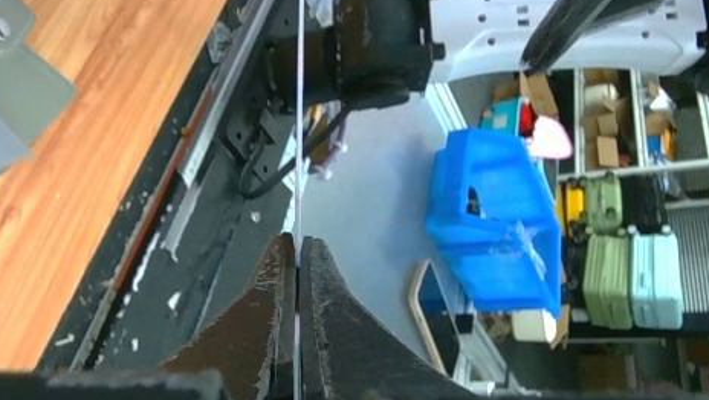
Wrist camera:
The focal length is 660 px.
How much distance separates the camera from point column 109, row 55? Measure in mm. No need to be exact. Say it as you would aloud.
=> Four hundred five millimetres.
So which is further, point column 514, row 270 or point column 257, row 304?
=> Point column 514, row 270.
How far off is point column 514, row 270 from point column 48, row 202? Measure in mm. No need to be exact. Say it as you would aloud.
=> Six hundred thirty millimetres.
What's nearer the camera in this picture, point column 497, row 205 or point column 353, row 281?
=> Point column 353, row 281.
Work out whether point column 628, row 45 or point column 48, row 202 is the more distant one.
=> Point column 628, row 45.
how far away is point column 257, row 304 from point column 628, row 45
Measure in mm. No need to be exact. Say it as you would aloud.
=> Four hundred forty-seven millimetres.
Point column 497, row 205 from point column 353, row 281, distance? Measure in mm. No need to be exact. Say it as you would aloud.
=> Three hundred eighty millimetres.
